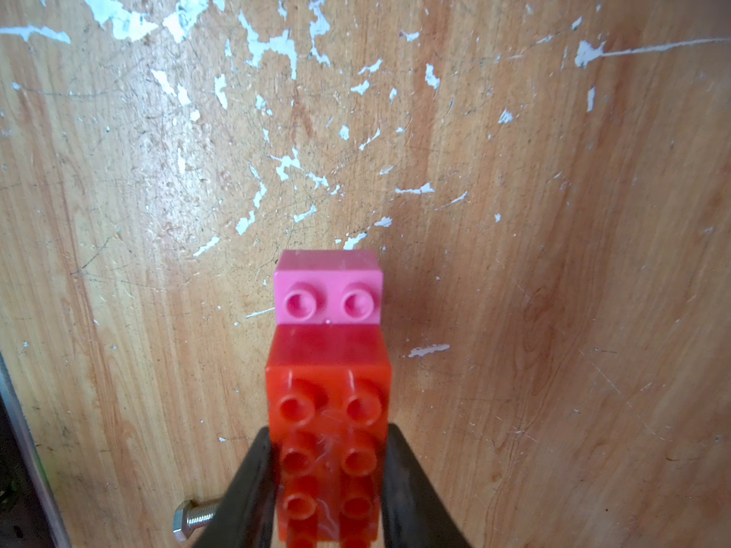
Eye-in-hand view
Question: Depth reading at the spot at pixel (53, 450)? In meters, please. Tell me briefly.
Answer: Close to 0.213 m.

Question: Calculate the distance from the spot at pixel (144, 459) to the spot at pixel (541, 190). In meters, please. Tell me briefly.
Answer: Close to 0.322 m.

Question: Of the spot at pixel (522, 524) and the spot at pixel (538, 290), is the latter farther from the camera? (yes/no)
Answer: no

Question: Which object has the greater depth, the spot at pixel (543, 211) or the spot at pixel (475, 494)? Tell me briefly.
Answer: The spot at pixel (475, 494) is deeper.

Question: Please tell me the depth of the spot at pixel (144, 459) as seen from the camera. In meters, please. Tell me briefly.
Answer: Close to 0.223 m.

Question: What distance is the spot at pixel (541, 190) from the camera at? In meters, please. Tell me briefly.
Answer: Approximately 0.174 m.

